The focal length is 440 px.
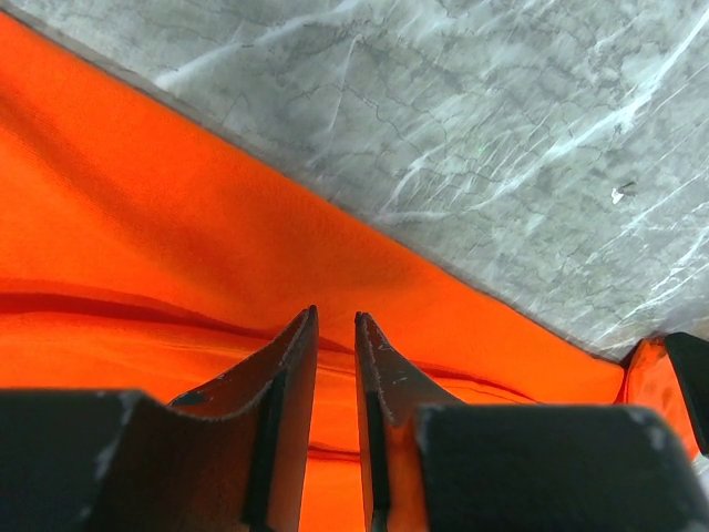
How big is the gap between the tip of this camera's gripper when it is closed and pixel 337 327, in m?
0.033

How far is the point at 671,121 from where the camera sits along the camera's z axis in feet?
0.609

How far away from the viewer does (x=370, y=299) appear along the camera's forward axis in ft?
0.583

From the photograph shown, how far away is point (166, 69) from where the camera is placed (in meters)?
0.112

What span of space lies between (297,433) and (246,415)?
0.125 ft

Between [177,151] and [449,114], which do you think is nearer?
[177,151]

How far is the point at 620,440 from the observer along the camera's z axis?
0.104ft

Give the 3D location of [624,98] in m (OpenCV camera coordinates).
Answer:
(0.107, -0.067, 0.169)

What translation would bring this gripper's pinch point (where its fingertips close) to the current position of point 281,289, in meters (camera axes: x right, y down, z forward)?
(-0.020, -0.010, 0.012)

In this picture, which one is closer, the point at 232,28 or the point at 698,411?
the point at 232,28

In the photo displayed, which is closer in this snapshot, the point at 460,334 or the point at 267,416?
the point at 267,416

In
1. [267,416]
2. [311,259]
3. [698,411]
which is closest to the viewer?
[267,416]

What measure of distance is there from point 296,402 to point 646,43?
177 mm

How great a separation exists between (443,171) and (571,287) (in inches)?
4.63

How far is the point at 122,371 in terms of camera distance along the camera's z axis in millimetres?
156

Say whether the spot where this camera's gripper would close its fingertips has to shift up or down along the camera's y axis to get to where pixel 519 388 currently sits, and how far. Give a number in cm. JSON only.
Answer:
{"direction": "down", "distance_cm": 5.2}

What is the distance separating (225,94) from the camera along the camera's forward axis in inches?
4.75

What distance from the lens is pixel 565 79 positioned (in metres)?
0.156

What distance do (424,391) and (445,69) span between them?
10.5 cm

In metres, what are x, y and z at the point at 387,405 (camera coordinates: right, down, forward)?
(0.006, 0.023, 0.073)

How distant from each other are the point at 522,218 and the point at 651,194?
0.250ft

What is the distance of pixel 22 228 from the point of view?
0.388 feet

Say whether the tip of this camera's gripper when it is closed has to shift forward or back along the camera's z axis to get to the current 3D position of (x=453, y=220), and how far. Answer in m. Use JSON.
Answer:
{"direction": "forward", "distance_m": 0.026}

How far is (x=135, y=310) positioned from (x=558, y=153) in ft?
0.558

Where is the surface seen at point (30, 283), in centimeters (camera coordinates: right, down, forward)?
(-9.6, 0.4, 12.8)

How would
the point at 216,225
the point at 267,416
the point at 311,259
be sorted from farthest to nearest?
the point at 311,259, the point at 216,225, the point at 267,416

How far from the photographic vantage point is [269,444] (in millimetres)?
66
